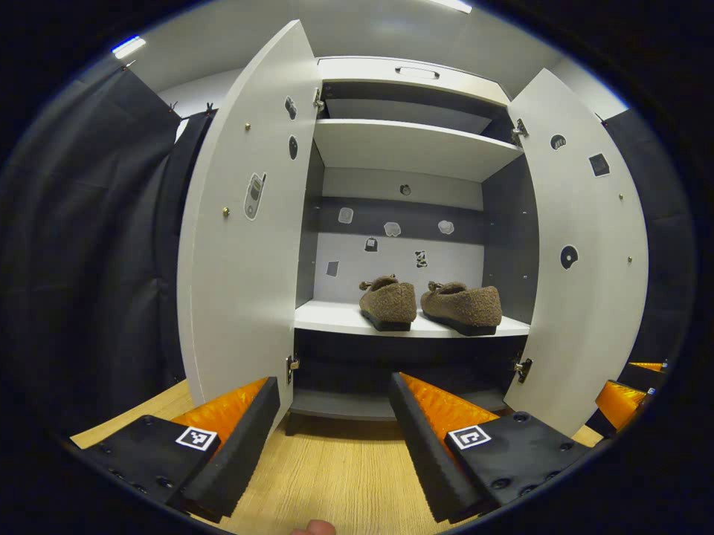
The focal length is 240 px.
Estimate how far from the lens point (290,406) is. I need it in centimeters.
~40.8cm
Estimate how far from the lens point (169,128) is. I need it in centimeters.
~68.2cm
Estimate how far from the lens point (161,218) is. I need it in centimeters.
~69.8cm
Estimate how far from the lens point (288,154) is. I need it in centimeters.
~29.2cm
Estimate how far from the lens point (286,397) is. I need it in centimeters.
~37.2cm
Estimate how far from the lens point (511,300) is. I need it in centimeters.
~49.0cm
